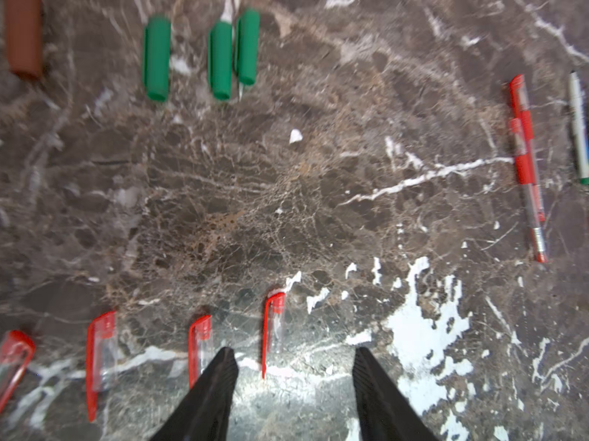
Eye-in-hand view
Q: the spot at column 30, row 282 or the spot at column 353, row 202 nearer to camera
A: the spot at column 30, row 282
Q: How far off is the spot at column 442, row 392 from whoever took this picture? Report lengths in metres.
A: about 0.223 meters
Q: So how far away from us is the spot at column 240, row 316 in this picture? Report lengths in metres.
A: about 0.160 meters
